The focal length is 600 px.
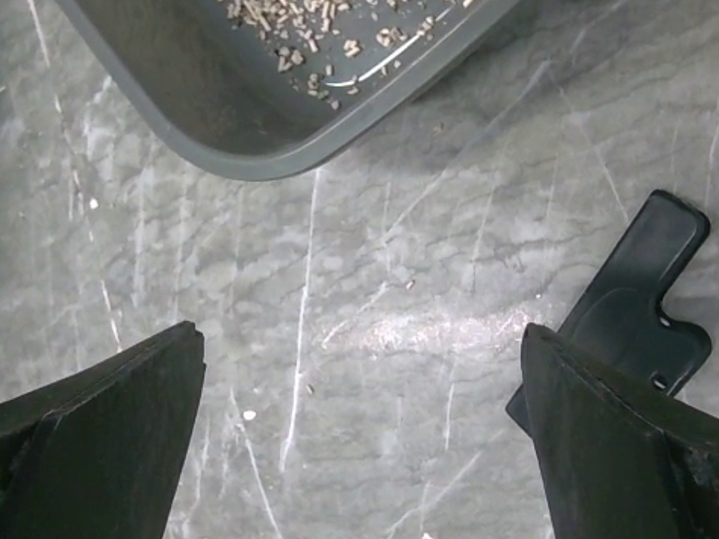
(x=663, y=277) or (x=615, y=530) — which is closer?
(x=615, y=530)

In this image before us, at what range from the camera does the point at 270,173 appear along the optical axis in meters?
0.19

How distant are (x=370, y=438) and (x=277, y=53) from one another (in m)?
0.17

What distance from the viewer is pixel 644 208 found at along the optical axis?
19.4 cm

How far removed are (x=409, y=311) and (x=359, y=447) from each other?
0.241 feet

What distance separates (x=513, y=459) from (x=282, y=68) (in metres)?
0.19

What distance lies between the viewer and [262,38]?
0.25 metres

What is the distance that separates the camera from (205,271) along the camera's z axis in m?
0.30

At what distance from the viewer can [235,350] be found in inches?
11.80

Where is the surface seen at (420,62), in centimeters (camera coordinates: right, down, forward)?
(1.6, -5.6, 15.9)

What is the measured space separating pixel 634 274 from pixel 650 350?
0.083 feet

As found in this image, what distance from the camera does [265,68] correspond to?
251 mm

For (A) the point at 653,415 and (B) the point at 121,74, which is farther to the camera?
(B) the point at 121,74

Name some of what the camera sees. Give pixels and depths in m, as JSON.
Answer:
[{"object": "litter box", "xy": [189, 100], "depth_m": 0.218}]

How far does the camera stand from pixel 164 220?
304 millimetres

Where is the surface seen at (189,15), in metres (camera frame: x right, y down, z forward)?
(-0.072, -0.108, 0.254)

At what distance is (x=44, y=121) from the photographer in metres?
0.33

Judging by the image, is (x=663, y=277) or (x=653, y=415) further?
(x=663, y=277)
